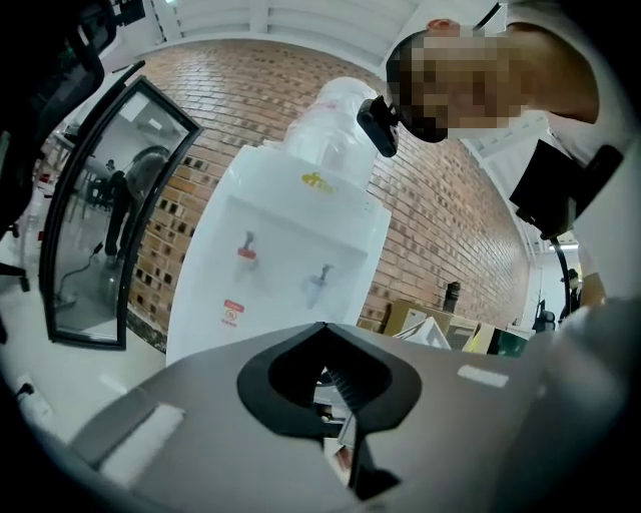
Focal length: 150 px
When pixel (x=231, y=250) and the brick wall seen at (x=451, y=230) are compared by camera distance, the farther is the brick wall seen at (x=451, y=230).
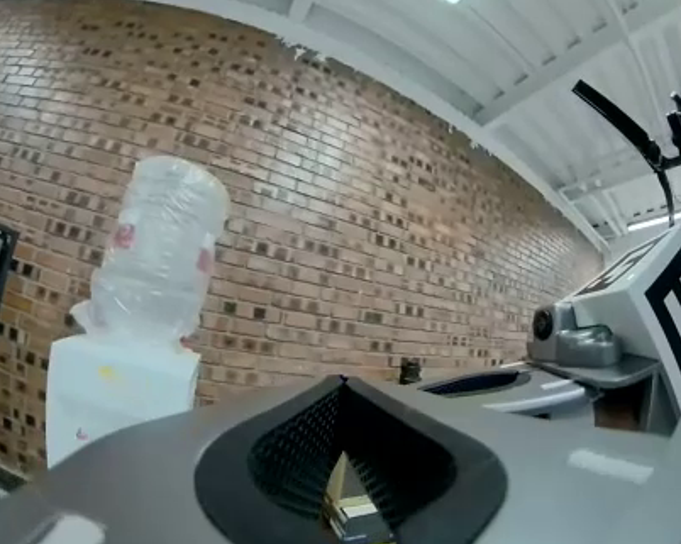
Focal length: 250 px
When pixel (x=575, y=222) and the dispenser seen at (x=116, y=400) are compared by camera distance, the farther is pixel (x=575, y=222).
